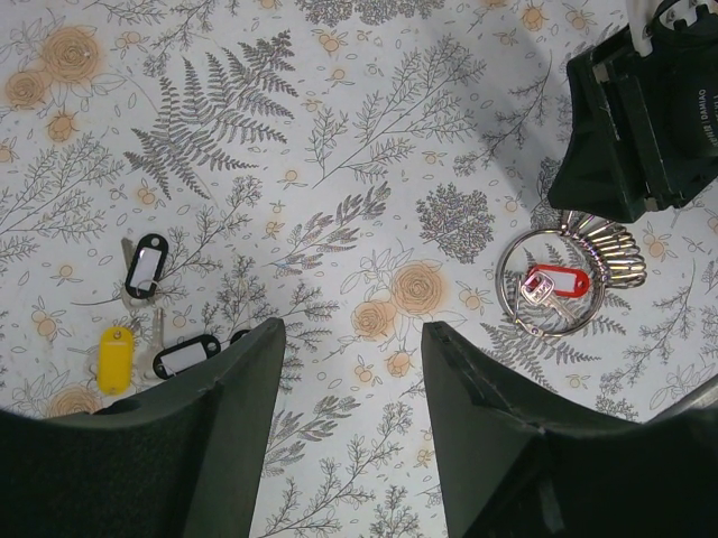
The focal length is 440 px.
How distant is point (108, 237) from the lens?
31.5 cm

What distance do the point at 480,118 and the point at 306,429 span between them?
270 millimetres

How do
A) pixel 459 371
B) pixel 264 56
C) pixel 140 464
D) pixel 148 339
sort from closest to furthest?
1. pixel 140 464
2. pixel 459 371
3. pixel 148 339
4. pixel 264 56

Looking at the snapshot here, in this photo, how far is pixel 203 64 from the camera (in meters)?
0.328

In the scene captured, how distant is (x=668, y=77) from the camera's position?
211 millimetres

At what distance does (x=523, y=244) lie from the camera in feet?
1.097

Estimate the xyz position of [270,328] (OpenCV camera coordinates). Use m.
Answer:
(-0.027, 0.016, 0.131)

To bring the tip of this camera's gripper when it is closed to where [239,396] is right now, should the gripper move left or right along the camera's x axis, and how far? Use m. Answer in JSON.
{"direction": "left", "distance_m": 0.023}

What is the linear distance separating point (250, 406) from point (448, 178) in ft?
0.877

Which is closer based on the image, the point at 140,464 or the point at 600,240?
the point at 140,464

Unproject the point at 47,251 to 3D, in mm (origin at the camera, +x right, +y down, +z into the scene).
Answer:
(-227, -17, 311)

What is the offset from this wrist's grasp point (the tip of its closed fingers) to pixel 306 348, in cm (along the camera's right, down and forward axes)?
(-3.6, 3.5, 16.9)

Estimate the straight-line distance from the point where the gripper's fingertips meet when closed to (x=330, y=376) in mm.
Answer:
179

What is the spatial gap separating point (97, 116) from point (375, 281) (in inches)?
9.48

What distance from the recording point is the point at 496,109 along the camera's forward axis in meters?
0.340

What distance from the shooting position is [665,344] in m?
0.336

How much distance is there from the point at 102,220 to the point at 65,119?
0.081 m

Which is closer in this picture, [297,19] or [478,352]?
[478,352]

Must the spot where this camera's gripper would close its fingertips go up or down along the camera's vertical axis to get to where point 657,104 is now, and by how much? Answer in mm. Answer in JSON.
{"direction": "up", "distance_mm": 102}

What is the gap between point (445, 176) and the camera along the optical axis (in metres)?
0.334

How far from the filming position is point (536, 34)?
347 millimetres

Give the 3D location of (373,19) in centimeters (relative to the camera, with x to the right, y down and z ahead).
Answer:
(0.9, -20.0, 33.9)

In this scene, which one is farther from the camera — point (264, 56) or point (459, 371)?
point (264, 56)

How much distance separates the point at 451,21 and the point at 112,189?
0.953 ft

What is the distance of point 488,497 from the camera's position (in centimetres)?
7.8

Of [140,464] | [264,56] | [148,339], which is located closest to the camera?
[140,464]

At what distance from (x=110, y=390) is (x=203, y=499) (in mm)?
277
